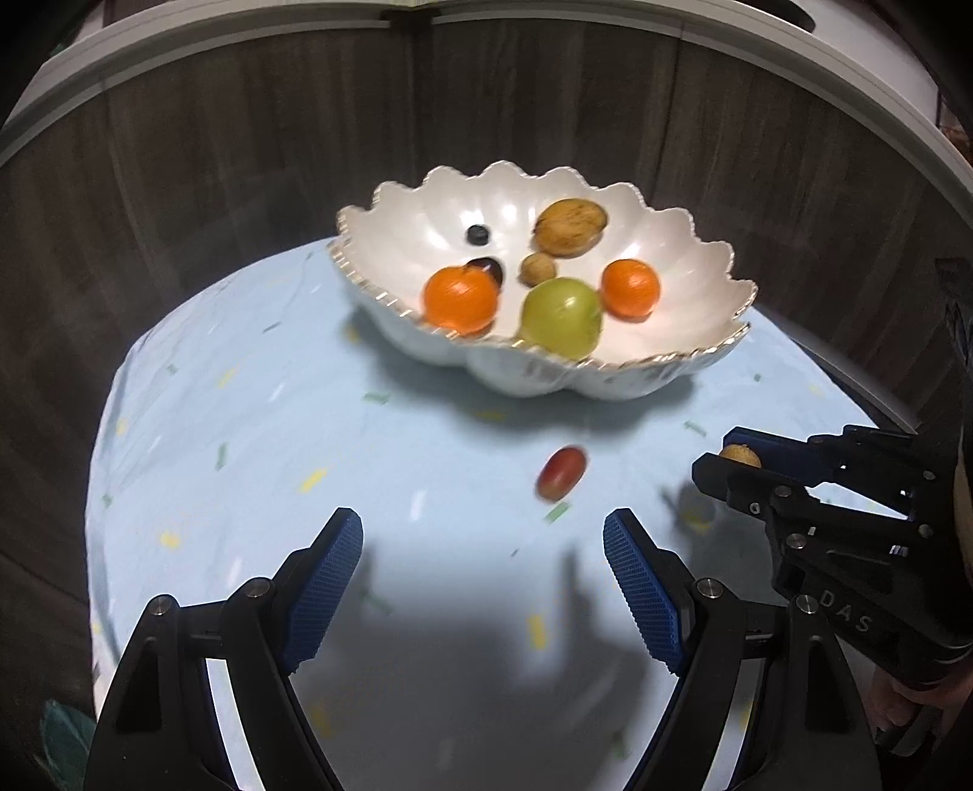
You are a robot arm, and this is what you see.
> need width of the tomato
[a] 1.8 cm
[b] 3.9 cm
[a] 1.8 cm
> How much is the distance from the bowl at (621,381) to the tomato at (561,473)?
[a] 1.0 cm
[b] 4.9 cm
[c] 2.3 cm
[b] 4.9 cm
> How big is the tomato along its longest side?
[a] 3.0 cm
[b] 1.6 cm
[a] 3.0 cm
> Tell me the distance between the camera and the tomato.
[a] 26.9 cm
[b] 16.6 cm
[b] 16.6 cm
